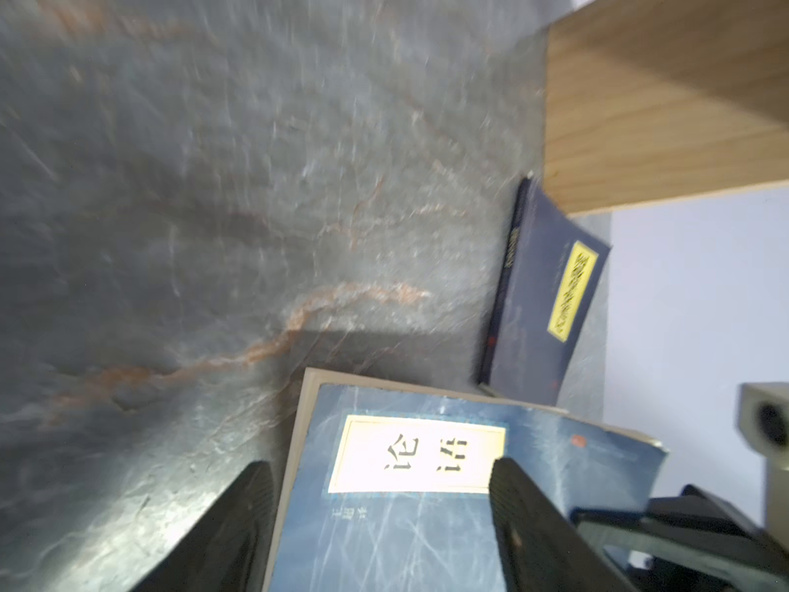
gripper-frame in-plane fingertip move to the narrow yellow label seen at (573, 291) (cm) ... right: 20.7 and down: 6.5
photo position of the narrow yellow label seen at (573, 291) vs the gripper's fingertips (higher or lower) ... higher
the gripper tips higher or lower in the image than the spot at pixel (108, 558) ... higher
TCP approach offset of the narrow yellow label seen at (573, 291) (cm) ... 23.9
